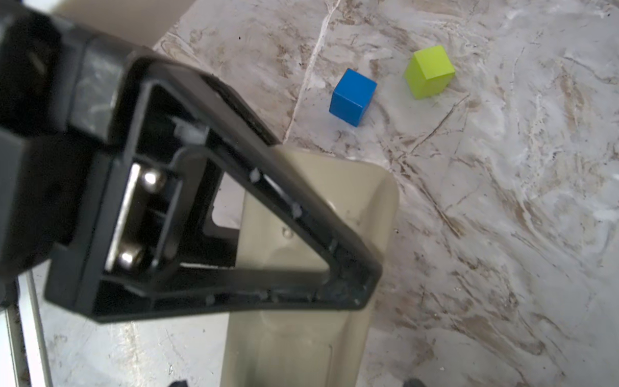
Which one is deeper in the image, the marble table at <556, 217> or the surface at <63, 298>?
The marble table at <556, 217>.

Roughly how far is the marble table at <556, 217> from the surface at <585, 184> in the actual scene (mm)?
47 mm.

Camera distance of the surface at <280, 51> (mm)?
349 mm.

